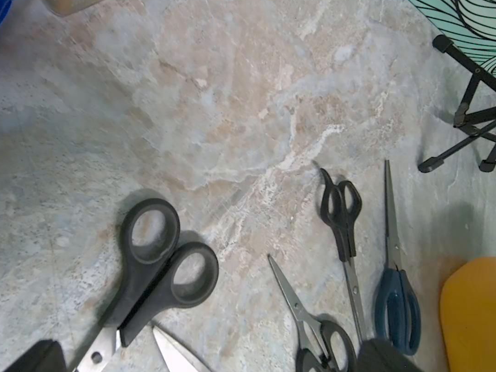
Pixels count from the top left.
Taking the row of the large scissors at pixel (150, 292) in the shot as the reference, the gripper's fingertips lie below it.
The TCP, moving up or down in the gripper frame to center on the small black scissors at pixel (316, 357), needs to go 12 cm down.
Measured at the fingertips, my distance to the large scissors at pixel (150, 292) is 7 cm.
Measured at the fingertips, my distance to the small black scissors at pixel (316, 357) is 17 cm.
